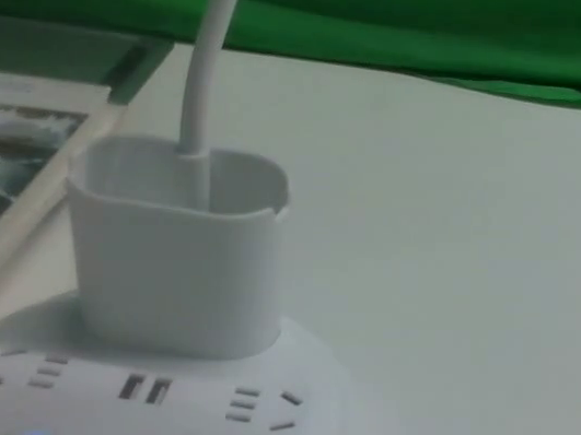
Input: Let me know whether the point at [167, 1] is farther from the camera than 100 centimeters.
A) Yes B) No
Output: B)
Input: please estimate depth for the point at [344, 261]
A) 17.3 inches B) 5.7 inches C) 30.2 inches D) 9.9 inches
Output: A)
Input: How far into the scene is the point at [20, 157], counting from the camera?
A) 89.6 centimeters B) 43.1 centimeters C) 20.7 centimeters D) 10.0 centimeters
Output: B)
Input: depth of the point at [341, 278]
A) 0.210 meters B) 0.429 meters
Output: B)
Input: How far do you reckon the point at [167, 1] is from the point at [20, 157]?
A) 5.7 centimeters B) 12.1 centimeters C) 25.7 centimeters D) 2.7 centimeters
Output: C)
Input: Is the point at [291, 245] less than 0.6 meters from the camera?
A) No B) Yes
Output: B)
